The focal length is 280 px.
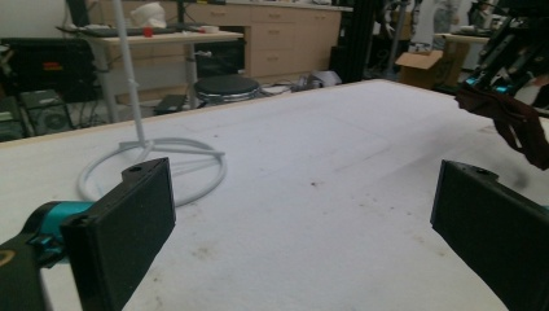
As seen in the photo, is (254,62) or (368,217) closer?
(368,217)

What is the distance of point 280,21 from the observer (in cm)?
288.3

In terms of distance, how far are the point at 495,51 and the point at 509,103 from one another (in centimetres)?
7.7

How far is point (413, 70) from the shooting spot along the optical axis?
2.157 metres

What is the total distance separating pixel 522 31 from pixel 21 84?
283.1 centimetres

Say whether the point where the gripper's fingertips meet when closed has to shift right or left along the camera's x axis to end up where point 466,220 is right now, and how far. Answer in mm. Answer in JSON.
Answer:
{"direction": "right", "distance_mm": 47}

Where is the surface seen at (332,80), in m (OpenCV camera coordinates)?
(0.491, -0.639, 2.409)

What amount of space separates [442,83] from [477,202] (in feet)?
8.311

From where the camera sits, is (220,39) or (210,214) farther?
(220,39)

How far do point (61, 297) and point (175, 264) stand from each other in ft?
0.208

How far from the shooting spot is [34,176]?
0.268m

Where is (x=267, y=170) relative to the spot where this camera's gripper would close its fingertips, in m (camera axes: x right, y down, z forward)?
(-0.017, 0.008, 0.187)

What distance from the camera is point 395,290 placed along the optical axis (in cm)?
17.7

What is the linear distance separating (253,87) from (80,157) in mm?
1067

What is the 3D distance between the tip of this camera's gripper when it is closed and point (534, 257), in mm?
72

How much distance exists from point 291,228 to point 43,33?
298.4 cm

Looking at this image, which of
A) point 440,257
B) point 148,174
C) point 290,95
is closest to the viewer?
point 148,174

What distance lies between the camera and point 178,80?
77.61 inches

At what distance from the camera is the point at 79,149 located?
320mm

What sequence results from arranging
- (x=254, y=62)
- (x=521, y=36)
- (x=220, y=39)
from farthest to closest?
(x=254, y=62), (x=220, y=39), (x=521, y=36)

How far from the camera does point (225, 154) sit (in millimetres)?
326

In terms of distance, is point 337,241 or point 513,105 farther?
point 513,105

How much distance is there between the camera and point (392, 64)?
3352 millimetres

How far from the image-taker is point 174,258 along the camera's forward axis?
19.1cm

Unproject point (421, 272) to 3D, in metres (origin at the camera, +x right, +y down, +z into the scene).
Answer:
(0.100, 0.080, 0.191)

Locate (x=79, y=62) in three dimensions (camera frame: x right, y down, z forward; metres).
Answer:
(-1.530, -0.727, 2.185)

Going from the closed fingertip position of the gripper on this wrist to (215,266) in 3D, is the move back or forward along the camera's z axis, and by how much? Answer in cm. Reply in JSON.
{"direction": "forward", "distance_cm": 7.4}
